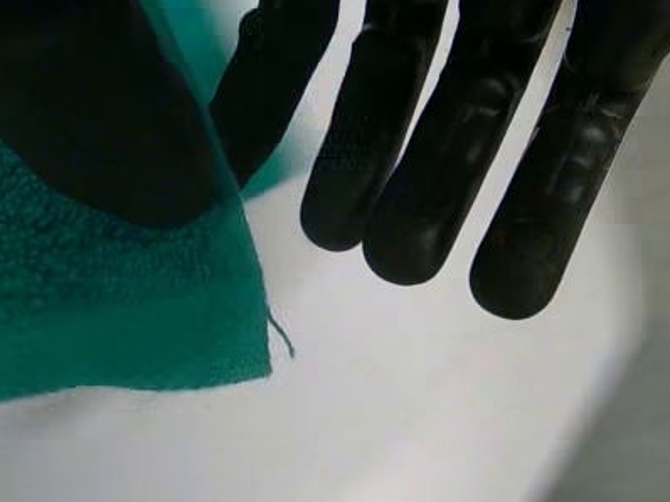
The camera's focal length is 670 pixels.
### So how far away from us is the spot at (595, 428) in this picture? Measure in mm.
734

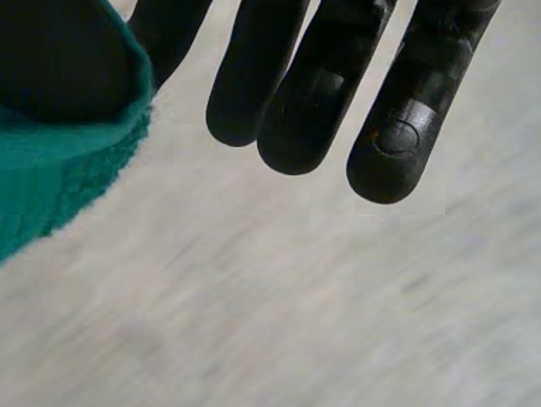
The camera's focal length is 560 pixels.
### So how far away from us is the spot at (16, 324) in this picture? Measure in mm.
499

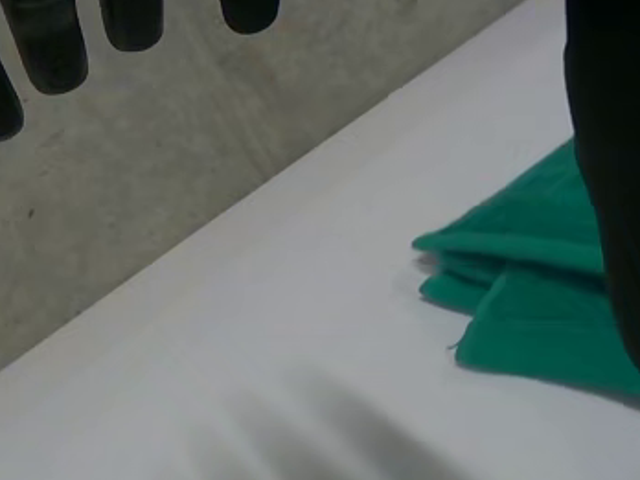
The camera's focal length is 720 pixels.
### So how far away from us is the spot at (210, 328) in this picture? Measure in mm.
444

